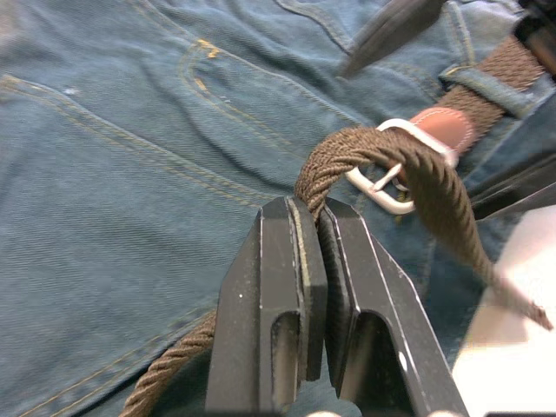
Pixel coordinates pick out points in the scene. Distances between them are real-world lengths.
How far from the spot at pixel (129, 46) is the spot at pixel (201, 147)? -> 94 mm.
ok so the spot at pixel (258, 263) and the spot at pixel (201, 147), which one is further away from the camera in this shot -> The spot at pixel (201, 147).
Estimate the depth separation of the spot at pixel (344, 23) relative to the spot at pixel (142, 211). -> 81 mm.
